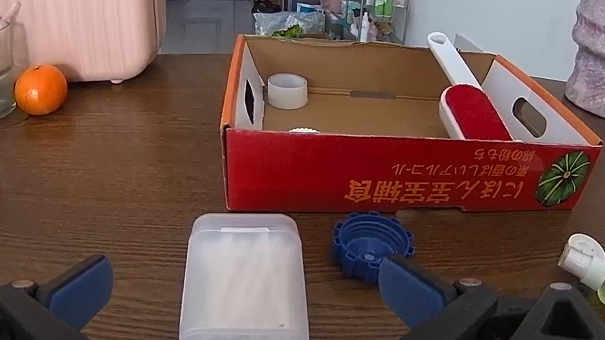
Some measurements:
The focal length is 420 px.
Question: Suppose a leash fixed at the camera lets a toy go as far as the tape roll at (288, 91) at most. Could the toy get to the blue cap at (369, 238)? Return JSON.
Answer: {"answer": "yes"}

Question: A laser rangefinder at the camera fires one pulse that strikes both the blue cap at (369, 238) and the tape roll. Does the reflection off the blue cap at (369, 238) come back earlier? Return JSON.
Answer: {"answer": "yes"}

